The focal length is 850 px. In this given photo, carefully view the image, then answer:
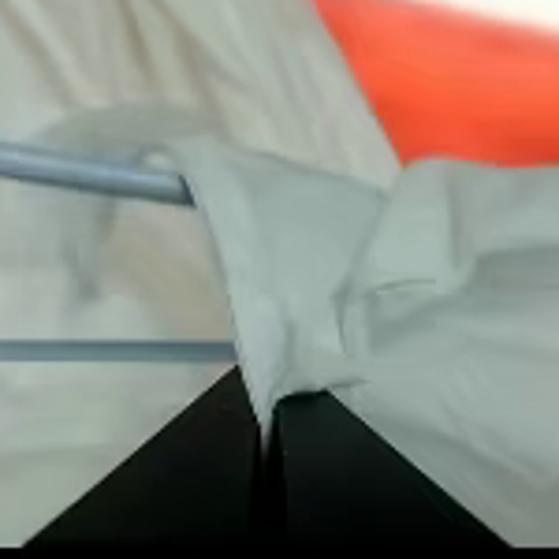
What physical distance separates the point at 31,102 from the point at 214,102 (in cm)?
8.8

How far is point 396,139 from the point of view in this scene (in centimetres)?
43.8

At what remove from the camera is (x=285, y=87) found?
41.5 cm

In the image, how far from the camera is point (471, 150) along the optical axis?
1.442 ft

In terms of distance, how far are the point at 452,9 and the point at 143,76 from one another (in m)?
0.16

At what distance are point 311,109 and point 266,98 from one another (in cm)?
2.4

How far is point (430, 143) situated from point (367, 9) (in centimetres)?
7.6

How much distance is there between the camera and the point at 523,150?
17.30 inches

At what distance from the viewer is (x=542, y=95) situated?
43.9cm

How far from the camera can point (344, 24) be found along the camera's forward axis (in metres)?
0.44

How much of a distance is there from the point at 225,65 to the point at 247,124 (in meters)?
0.03

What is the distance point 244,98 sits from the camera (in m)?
0.41

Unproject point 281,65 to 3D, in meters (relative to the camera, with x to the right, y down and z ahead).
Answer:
(0.001, -0.104, 0.415)

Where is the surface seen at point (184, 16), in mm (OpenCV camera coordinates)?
(-45, -125, 407)

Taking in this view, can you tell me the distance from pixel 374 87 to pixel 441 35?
0.04 m

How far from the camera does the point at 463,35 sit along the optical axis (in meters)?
0.44

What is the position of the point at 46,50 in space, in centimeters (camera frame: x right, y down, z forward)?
(-11.4, -11.3, 41.7)

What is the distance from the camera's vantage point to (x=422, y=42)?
1.436 ft
